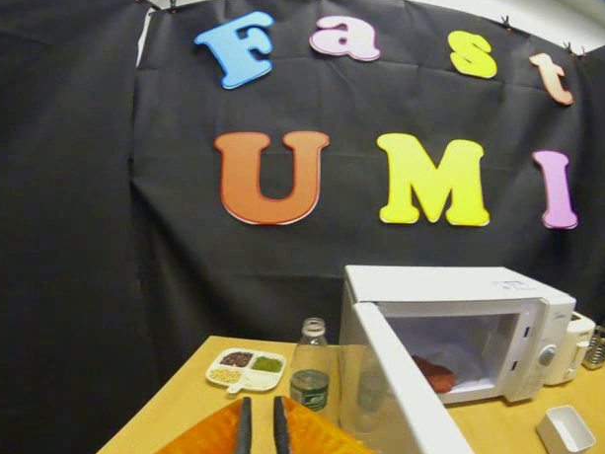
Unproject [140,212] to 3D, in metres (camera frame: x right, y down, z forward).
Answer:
(-0.443, -0.055, 0.789)

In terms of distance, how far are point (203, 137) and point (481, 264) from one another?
0.887 metres

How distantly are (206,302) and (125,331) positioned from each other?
0.246 metres

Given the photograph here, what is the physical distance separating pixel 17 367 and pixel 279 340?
2.234ft

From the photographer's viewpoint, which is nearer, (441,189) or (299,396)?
(299,396)

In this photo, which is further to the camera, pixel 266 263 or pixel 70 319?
pixel 266 263

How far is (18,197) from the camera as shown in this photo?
459 millimetres

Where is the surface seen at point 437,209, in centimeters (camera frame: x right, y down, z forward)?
(38.2, -6.3, 83.5)

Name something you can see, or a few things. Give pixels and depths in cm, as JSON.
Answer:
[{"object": "door", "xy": [409, 395], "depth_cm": 18.3}, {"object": "bottle", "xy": [313, 365], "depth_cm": 38.2}]

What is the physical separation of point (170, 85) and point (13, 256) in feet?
2.286

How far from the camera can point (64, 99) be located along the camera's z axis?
0.543 metres

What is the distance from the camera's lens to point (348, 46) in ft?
2.792

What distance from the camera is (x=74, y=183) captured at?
598 mm

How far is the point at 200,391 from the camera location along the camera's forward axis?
1.531 feet

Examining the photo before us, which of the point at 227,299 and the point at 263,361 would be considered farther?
the point at 227,299

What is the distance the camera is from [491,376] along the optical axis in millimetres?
447

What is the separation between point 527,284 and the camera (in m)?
0.468

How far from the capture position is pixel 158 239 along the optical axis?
0.801 metres
